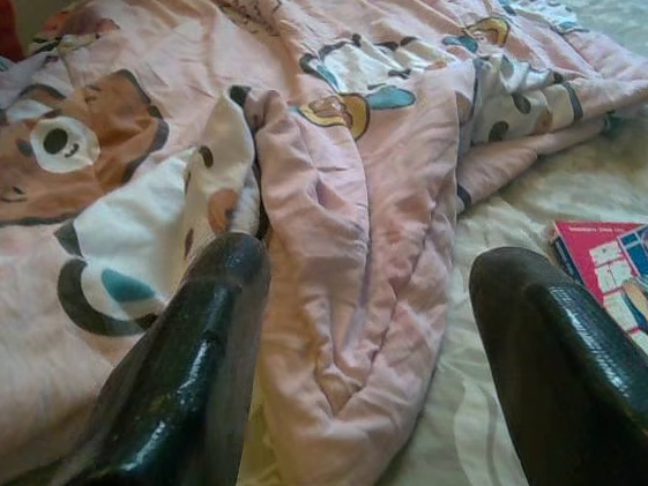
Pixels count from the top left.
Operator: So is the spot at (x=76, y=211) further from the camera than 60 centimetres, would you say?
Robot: no
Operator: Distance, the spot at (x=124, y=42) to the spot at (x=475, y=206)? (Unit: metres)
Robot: roughly 0.415 metres
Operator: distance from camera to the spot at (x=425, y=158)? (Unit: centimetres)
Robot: roughly 32.4 centimetres
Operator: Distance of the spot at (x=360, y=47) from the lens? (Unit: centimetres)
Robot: roughly 54.4 centimetres
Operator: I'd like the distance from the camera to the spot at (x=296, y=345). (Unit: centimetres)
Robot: roughly 23.9 centimetres
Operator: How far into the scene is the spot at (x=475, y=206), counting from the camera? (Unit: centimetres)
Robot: roughly 38.4 centimetres
